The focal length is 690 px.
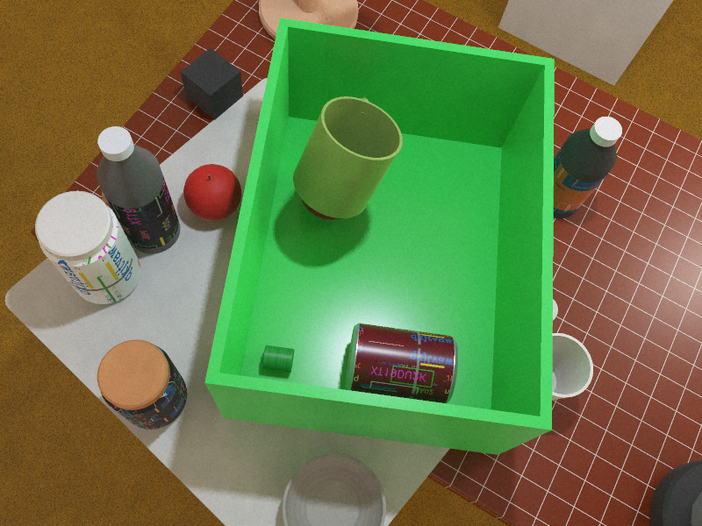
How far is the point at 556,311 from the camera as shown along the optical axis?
0.820 meters

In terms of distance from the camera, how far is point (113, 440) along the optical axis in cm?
149.6

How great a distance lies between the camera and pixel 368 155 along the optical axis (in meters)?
0.752

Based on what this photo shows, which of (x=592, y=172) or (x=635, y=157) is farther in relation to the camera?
(x=635, y=157)

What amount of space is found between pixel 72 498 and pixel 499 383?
108.4 cm

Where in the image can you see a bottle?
(137,192)

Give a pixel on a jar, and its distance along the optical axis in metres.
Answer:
(142, 384), 0.638 metres

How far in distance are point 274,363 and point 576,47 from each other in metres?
1.551

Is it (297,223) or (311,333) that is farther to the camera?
(297,223)

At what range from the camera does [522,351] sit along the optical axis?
0.678m

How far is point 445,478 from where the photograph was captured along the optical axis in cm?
73.7

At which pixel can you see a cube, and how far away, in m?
(212, 83), 0.844 m

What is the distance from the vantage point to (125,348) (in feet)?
2.131

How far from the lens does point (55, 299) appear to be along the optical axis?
0.779m

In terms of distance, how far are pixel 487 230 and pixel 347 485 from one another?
34.7 cm

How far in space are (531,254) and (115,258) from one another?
421 millimetres

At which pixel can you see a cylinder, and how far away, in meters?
(277,358), 0.743 meters

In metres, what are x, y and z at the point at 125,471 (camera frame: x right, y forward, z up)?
(-0.482, 1.474, -0.445)

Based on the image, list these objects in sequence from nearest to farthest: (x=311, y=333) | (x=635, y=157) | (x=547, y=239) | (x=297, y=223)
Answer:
(x=547, y=239) → (x=311, y=333) → (x=297, y=223) → (x=635, y=157)

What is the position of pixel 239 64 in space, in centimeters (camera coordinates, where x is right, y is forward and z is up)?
(-14.8, 92.2, 26.5)

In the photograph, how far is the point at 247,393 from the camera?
605mm
